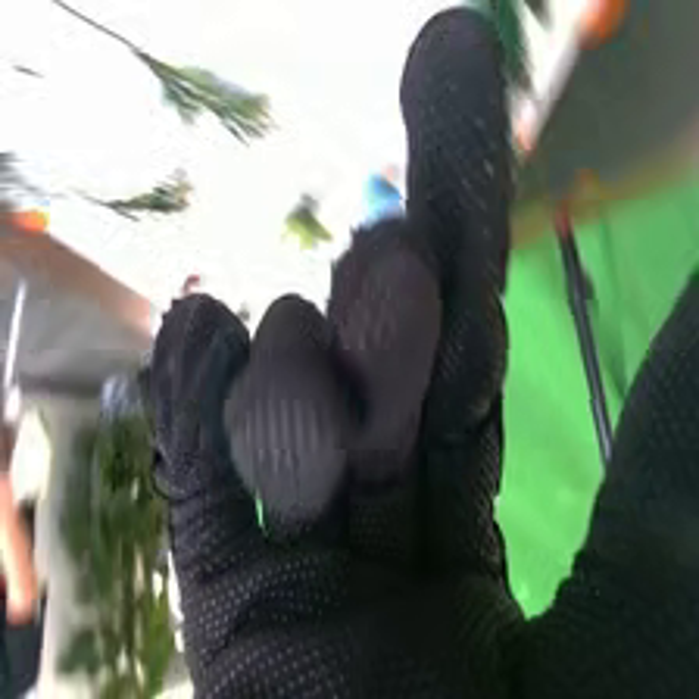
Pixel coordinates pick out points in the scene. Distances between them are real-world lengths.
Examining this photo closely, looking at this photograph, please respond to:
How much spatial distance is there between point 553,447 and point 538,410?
0.092m

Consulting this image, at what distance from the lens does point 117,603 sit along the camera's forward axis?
2.729 m

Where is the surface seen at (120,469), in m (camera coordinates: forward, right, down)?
(2.875, -1.914, 0.566)

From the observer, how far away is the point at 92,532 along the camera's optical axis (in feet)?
8.913

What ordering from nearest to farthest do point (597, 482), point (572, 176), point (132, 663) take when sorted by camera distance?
point (572, 176) → point (597, 482) → point (132, 663)

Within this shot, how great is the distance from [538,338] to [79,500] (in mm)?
3261

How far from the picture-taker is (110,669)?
265.0cm

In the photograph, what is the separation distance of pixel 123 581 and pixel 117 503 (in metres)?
0.349

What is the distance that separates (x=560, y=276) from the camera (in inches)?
51.77

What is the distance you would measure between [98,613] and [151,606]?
35.7cm

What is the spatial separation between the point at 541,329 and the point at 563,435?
0.749 feet

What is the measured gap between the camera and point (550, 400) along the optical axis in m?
1.279

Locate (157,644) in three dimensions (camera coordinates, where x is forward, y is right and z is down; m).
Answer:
(2.805, -1.568, 1.342)

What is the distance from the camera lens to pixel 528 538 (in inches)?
49.19

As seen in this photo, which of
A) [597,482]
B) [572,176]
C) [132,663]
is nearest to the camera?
[572,176]

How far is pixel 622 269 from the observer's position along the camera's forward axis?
128.6 cm

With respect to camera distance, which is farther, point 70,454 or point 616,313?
point 70,454

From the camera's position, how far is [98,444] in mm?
2814

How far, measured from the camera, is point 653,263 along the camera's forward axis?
127.0 cm

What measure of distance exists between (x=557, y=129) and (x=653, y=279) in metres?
1.368

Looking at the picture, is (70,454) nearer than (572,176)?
No

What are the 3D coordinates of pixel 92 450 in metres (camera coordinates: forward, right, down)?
(2.860, -2.136, 0.477)
